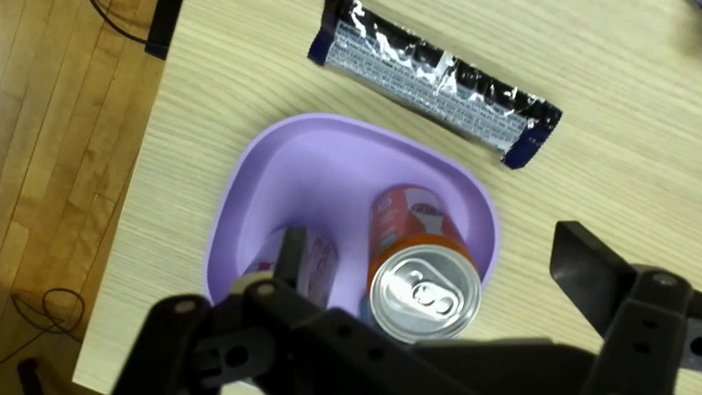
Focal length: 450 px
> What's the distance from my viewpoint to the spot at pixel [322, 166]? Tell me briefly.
31.6 cm.
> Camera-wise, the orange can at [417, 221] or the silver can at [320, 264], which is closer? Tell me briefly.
The orange can.
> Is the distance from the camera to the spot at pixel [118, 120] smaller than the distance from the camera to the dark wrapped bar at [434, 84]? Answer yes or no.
No
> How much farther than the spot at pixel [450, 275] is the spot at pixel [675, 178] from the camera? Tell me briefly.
Estimated 8.7 cm.
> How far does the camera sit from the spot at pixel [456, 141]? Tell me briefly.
Estimated at 30.8 cm.
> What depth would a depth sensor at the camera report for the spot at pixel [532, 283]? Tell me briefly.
33.5 cm.
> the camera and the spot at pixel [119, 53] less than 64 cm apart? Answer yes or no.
No
